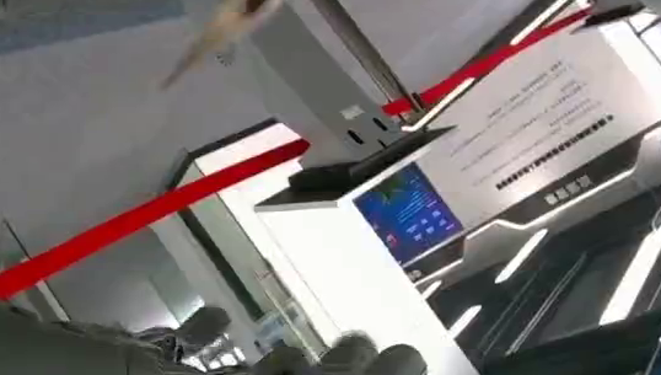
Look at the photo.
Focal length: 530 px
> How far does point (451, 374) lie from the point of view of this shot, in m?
~3.457 meters
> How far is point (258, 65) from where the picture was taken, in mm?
~1371 millimeters
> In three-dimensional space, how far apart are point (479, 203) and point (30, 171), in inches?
~211.7 inches
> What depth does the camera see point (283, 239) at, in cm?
~337.8 centimeters
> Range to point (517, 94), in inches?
~256.1 inches
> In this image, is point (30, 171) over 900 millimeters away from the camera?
yes
